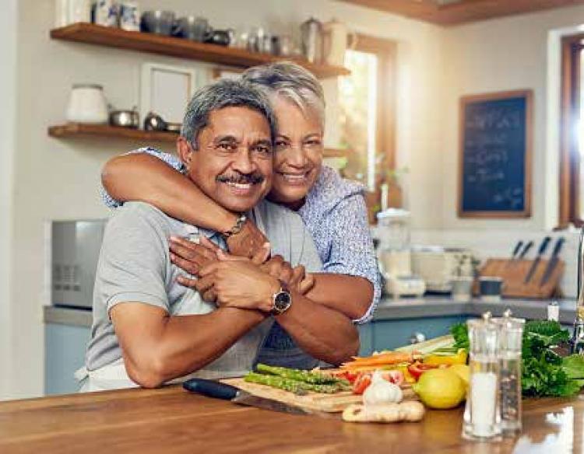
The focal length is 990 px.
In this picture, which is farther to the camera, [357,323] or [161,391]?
[357,323]

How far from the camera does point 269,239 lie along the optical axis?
2.35 meters

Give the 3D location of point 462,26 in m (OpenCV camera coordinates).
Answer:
(1.00, -1.18, 5.80)

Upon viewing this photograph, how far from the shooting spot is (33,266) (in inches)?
158

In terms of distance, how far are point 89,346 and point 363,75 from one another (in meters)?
3.74

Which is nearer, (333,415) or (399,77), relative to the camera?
(333,415)

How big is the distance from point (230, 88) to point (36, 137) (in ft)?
6.70

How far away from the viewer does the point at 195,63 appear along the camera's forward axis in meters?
4.57

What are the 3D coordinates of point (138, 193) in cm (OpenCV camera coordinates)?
(-34, -7, 217)

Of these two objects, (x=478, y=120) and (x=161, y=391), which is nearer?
(x=161, y=391)

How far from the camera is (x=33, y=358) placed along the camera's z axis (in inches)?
157

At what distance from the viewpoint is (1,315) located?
3947 millimetres

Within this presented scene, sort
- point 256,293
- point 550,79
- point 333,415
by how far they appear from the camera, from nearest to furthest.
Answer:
point 333,415 < point 256,293 < point 550,79

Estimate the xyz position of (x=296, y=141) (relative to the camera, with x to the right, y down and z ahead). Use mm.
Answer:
(10, -206, 2361)

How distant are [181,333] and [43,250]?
89.0 inches

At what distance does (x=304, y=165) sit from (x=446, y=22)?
370 cm

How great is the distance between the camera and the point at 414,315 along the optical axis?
4.44 metres

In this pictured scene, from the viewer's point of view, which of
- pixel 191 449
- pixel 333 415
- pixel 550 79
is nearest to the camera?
pixel 191 449

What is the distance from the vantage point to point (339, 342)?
2188mm

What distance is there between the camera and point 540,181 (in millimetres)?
5352

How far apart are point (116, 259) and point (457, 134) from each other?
4.09m

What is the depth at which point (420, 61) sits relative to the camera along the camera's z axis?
5.80 metres

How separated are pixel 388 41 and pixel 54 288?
8.53 ft
